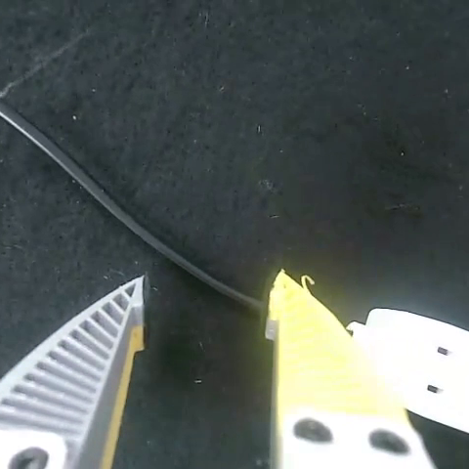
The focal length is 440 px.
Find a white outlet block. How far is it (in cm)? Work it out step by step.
Position in the image: (440, 377)
Endpoints: (418, 415), (450, 324)
Span in pixels = sqrt((450 - 418)^2 + (415 - 324)^2) = 96 px
Real span ≈ 2.9 cm
Distance = focal length * real span / span in pixels = 440 * 2.9 / 96 = 13.3 cm
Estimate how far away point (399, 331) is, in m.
0.137
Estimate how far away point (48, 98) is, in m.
0.145
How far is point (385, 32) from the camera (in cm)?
16.2
